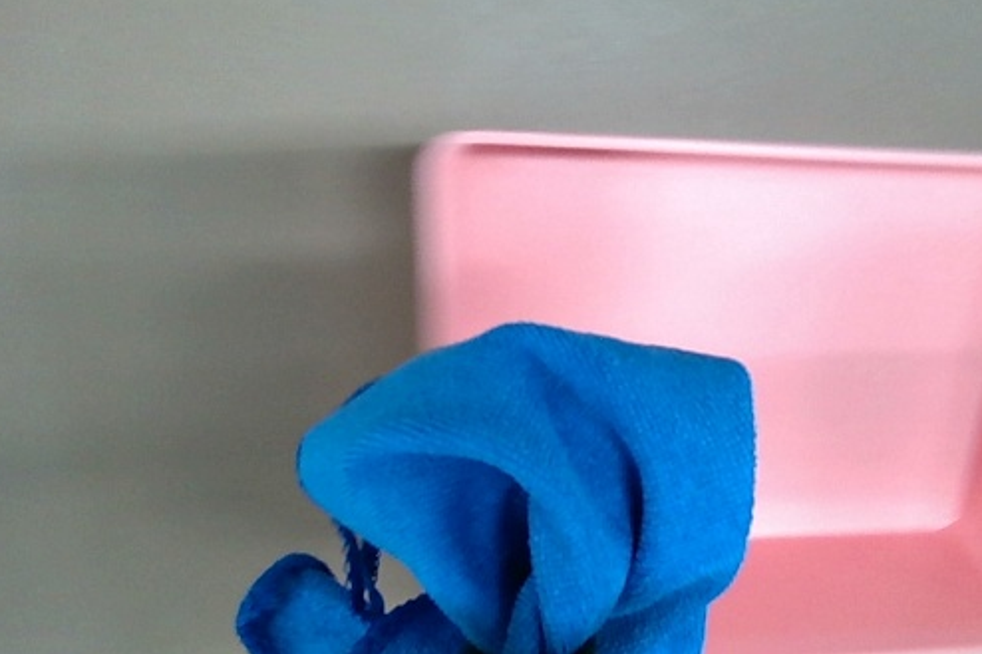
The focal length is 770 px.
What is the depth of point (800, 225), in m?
0.381
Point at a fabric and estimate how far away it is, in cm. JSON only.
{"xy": [559, 478], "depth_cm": 13.6}
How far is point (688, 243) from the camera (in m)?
0.378
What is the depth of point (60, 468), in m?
0.380
